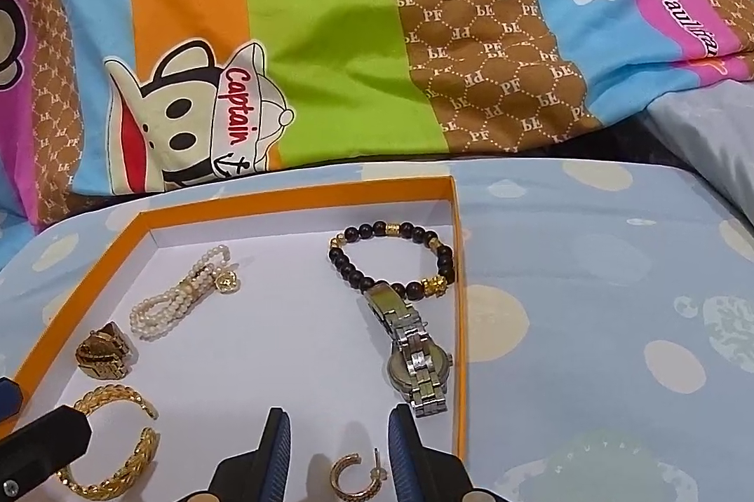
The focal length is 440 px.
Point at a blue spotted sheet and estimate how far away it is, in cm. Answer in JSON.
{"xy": [654, 380], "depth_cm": 13.8}
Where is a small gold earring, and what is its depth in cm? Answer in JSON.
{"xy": [346, 462], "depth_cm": 14.6}
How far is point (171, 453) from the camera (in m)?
0.17
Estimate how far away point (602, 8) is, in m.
0.29
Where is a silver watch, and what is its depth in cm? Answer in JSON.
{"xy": [420, 364], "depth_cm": 16.1}
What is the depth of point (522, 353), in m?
0.17
